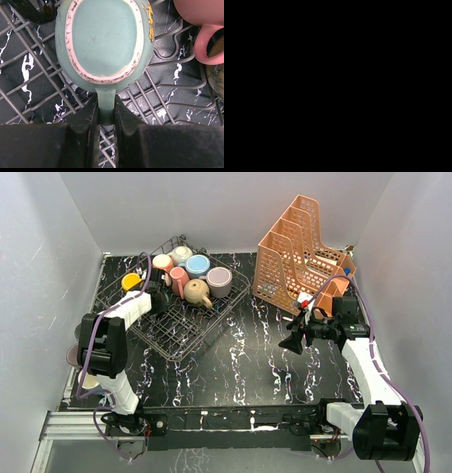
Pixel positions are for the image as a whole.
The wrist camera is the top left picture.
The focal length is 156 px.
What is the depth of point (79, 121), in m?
0.083
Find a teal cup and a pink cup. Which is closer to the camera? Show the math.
Teal cup: pixel (106, 33), depth ~ 9.5 cm
Pink cup: pixel (206, 2), depth ~ 12.0 cm
Compare the depths: 9.5 < 12.0
Closer: teal cup
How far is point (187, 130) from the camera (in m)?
0.033
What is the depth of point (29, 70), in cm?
18.3
